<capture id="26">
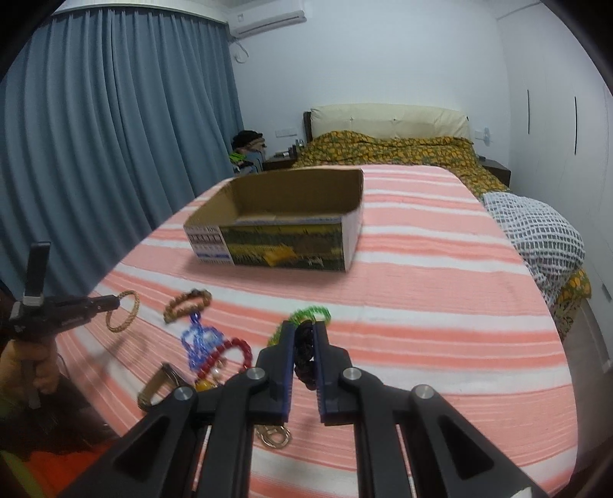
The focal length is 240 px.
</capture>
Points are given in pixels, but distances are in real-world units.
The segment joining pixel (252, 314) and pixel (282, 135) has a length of 263.9 cm.
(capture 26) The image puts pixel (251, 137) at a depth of 236.2 cm.
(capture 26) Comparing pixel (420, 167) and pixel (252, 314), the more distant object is pixel (420, 167).
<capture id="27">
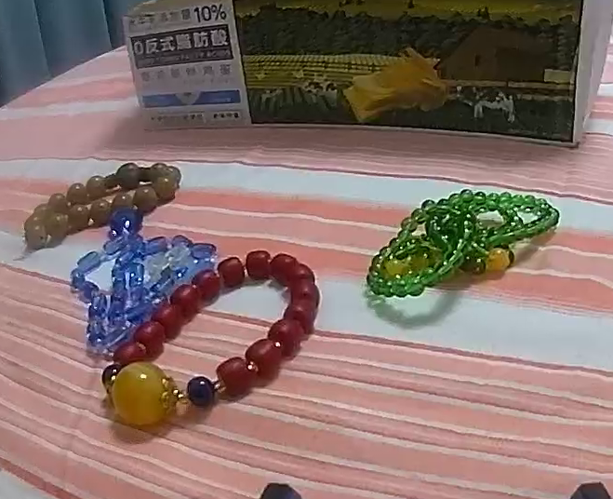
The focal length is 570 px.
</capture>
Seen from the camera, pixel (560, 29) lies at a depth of 23.8 cm.
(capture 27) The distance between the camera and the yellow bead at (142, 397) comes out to 14.3 cm.
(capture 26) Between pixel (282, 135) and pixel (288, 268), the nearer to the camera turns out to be pixel (288, 268).
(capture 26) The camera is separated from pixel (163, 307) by 32.3 cm.
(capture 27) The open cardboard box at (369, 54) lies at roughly 28.5 cm from the camera.
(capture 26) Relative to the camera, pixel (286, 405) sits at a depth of 6.5 cm.
